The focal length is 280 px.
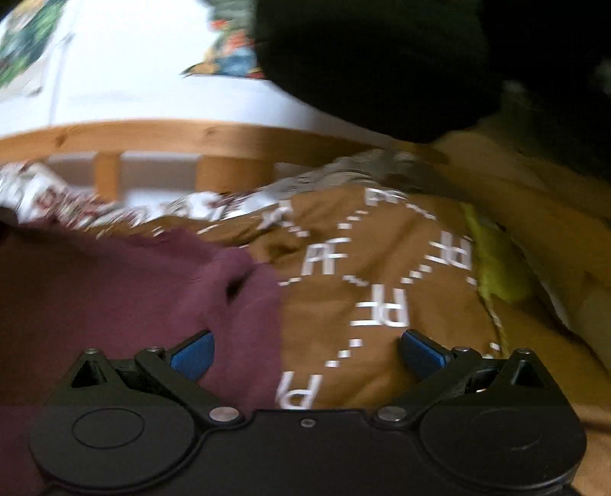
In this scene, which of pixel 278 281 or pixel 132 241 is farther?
pixel 132 241

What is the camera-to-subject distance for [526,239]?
0.246 m

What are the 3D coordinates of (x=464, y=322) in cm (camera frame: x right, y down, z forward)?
(9.4, 3.6, 15.3)

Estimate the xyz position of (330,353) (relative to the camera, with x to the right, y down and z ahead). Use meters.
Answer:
(0.013, 0.053, 0.162)

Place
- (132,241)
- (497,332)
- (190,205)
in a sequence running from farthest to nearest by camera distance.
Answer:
1. (190,205)
2. (132,241)
3. (497,332)

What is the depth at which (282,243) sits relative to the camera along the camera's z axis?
22.7 cm

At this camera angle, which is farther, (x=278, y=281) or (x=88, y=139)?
(x=88, y=139)

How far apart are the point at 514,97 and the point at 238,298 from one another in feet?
1.009

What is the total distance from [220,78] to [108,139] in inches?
8.37

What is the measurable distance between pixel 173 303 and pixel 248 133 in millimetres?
305

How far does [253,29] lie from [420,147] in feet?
1.056

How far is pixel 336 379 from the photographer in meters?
0.149

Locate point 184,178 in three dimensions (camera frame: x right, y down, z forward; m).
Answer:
(-0.203, -0.137, 0.419)

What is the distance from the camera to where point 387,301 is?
171 mm

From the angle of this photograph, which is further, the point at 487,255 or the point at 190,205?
the point at 190,205

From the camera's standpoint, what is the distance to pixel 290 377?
157 mm

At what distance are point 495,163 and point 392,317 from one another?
307mm

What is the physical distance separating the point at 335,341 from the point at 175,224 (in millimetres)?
188

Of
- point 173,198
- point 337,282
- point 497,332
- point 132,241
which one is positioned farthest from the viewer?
point 173,198

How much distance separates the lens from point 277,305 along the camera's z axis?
0.566 ft

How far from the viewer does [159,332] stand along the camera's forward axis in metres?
0.161

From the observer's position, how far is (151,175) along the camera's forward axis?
405mm

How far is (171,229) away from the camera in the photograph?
231 millimetres
